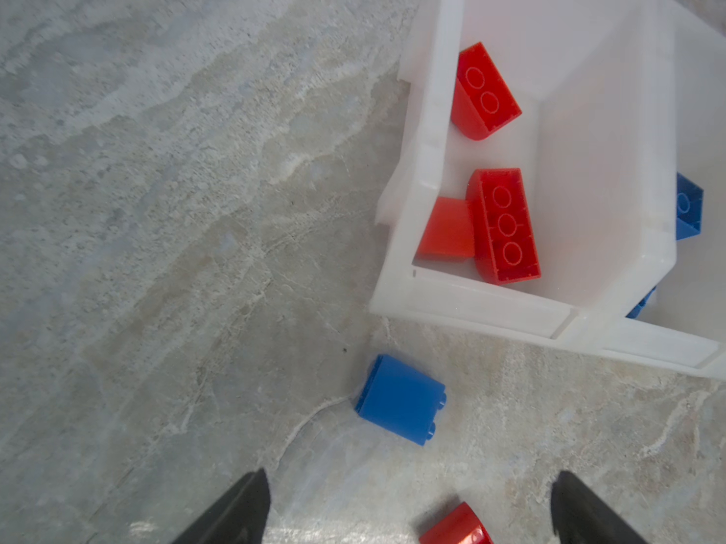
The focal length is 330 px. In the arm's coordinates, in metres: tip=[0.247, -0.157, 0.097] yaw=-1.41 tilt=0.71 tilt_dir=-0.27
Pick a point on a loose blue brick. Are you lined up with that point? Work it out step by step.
Loose blue brick: pixel (399, 399)
Spot straight below the gripper: (356, 426)
Offset right in the image ≈ 0.019 m
Offset up in the image ≈ 0.014 m
Image right, in the arm's axes = (cos(yaw), sin(yaw)) = (cos(-1.41), sin(-1.41)) = (0.160, -0.987)
Image up, in the arm's axes = (-sin(yaw), cos(yaw)) = (0.987, 0.160)
Move = offset right × image right + offset up × image up = 0.019 × (0.160, -0.987) + 0.014 × (0.987, 0.160) = (0.017, -0.017) m
Goal = tip + move = (0.247, -0.157) + (0.017, -0.017) = (0.264, -0.174) m
Distance to move = √(0.017² + (-0.017)²) = 0.024 m
Lined up (within 0.02 m)? 0.024 ≥ 0.02, so no
